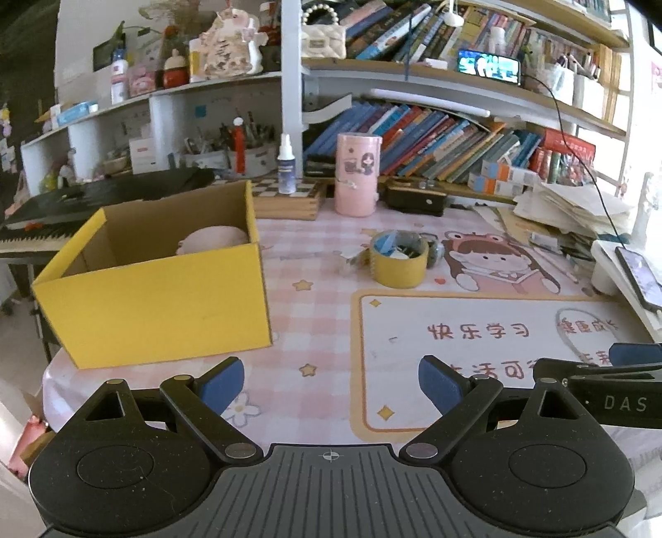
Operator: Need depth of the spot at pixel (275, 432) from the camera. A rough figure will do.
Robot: Approximately 224 millimetres
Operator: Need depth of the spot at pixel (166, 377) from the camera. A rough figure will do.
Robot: Approximately 260 millimetres
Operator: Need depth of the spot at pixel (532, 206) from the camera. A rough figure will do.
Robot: Approximately 612 millimetres
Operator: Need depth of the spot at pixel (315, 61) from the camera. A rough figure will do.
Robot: Approximately 533 millimetres
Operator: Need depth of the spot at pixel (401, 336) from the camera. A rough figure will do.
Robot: Approximately 320 millimetres
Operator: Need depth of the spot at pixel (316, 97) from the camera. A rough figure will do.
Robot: Approximately 794 millimetres
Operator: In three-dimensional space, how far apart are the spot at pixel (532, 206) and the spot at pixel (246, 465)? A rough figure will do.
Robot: Approximately 780 millimetres
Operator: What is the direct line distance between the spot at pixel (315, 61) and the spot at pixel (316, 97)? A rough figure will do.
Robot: Approximately 272 millimetres
